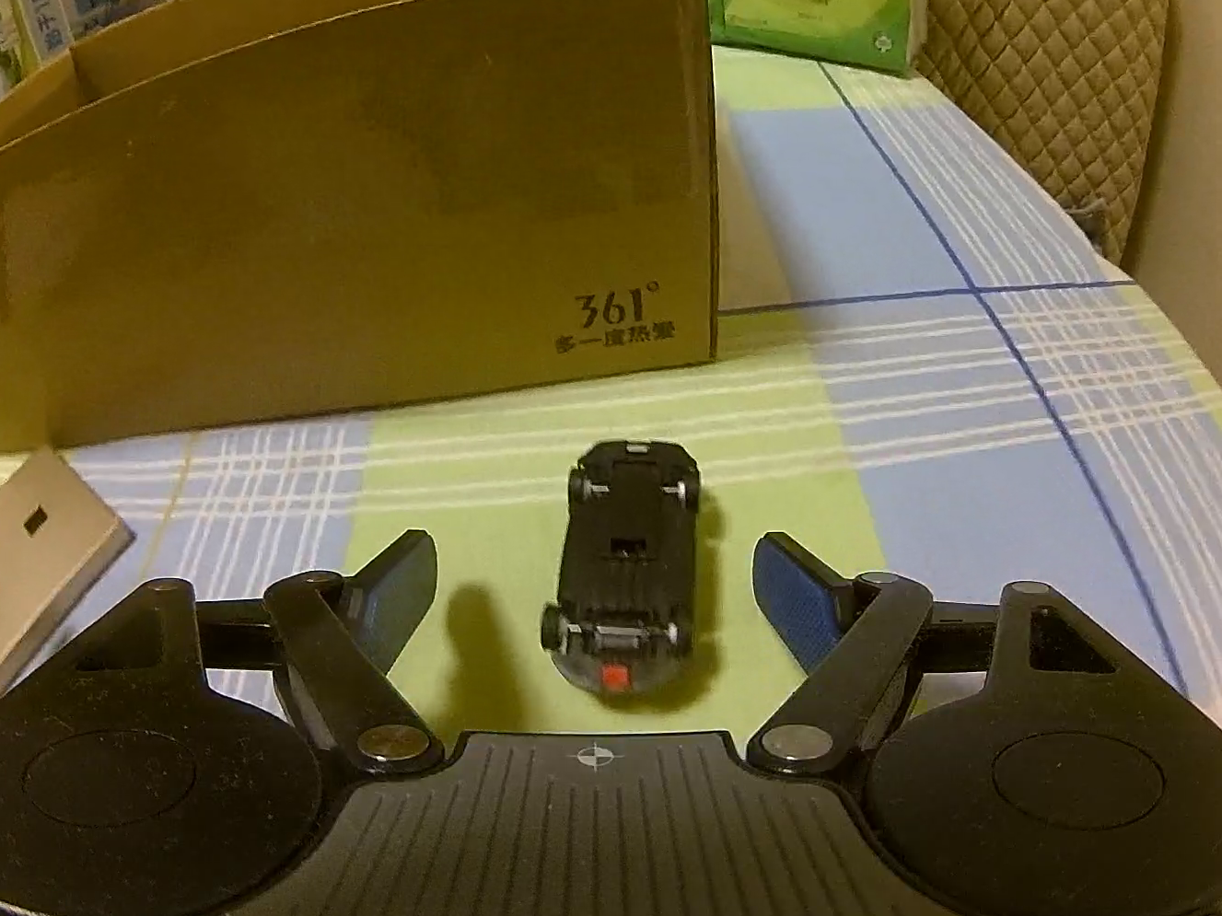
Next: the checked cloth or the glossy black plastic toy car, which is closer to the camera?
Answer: the glossy black plastic toy car
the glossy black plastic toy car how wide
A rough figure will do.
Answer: approx. 31 mm
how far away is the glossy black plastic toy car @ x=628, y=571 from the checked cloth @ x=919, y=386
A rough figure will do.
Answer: approx. 120 mm
